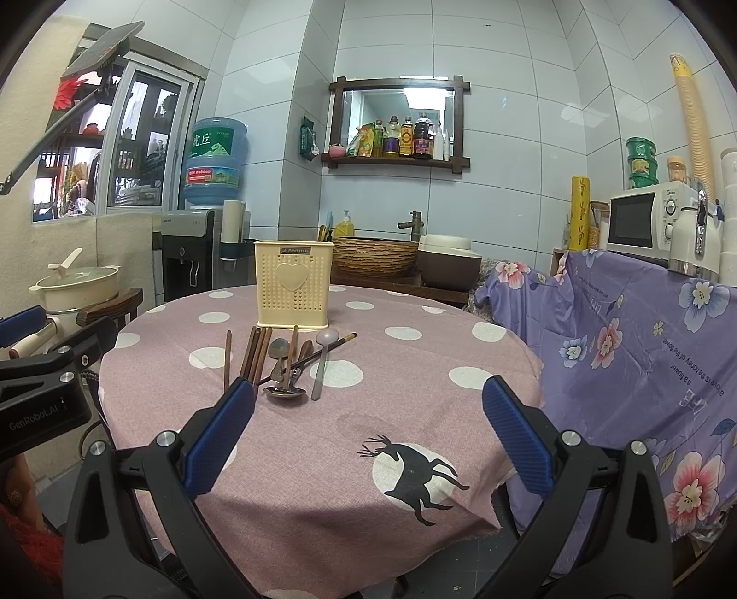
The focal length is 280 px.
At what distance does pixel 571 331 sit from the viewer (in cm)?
85.8

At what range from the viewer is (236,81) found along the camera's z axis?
3.478ft

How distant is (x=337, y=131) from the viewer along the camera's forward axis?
1378mm

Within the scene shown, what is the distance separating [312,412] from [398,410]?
93 mm

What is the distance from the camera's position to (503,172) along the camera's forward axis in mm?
1232

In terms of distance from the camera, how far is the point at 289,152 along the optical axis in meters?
1.121

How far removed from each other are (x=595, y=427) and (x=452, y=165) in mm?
1257

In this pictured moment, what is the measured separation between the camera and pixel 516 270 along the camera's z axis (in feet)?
2.961

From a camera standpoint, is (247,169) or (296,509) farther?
(247,169)

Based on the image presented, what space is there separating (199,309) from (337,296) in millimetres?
369

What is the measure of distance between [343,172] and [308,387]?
1.379 m

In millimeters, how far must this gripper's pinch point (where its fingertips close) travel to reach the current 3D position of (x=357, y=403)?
187

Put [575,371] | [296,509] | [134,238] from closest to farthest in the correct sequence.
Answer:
1. [296,509]
2. [575,371]
3. [134,238]

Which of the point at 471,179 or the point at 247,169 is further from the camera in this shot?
the point at 471,179

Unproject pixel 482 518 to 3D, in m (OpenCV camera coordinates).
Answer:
(0.103, 0.197, 0.180)

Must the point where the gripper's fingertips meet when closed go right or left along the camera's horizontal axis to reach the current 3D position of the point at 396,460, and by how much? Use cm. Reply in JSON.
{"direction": "right", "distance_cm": 2.4}

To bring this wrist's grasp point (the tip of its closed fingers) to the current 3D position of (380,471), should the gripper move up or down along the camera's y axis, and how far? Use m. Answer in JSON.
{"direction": "down", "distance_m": 0.104}

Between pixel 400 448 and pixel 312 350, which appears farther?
pixel 312 350

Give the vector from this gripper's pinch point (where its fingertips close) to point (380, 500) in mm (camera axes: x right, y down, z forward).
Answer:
(9, 114, 42)

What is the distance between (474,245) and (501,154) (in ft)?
1.704

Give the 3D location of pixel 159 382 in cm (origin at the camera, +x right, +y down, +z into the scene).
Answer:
(-25.9, 10.5, 27.3)

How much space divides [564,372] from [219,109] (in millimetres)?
1976

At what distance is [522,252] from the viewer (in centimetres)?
129.9

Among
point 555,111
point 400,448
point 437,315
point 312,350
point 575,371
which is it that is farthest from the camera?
point 555,111

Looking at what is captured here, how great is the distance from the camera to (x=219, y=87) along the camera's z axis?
1089mm

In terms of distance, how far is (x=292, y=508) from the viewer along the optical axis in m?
0.155

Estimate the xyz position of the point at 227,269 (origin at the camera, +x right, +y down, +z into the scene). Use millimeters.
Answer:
(-569, -117, 1053)
